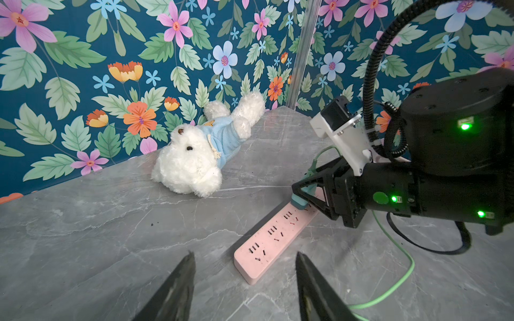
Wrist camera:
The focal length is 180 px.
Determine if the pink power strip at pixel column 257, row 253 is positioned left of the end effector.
no

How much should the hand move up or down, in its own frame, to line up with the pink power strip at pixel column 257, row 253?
down: 5.6 in

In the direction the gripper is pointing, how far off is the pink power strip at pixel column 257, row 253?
4.5 in

